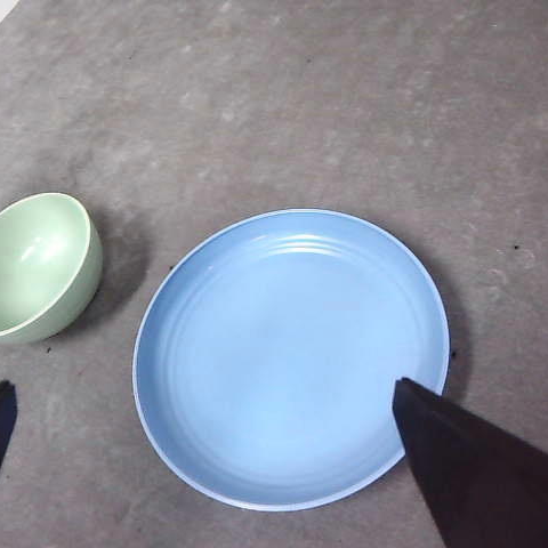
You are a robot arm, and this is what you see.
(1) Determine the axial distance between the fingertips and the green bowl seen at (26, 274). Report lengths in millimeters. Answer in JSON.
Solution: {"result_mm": 339}
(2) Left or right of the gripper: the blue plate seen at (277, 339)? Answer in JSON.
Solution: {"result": "right"}
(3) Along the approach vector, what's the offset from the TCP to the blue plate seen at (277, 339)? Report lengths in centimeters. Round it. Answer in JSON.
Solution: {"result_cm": 20}
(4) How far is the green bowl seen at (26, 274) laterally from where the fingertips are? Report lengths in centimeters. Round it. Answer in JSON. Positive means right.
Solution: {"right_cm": -16}
